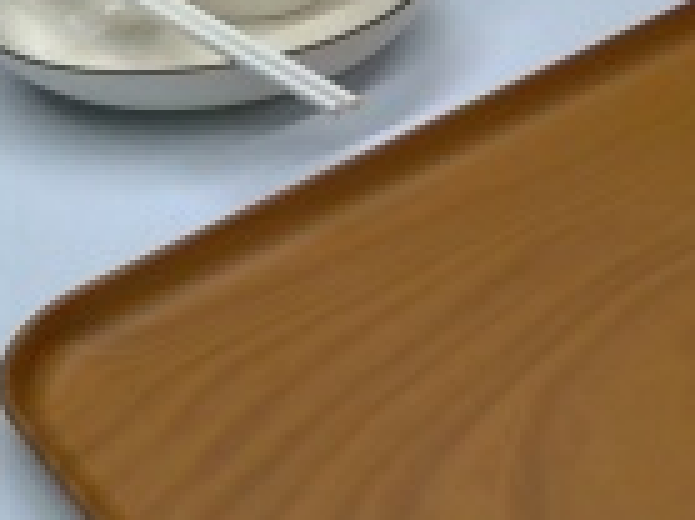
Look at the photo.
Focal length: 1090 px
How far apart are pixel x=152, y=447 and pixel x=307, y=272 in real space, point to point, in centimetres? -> Looks like 7.3 centimetres.
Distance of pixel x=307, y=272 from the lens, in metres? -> I'd say 0.300 metres.
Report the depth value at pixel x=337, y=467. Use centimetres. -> I'd say 24.2 centimetres.
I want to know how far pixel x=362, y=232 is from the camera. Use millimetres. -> Depth: 315 millimetres.
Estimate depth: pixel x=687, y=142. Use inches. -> Looks like 13.5 inches.
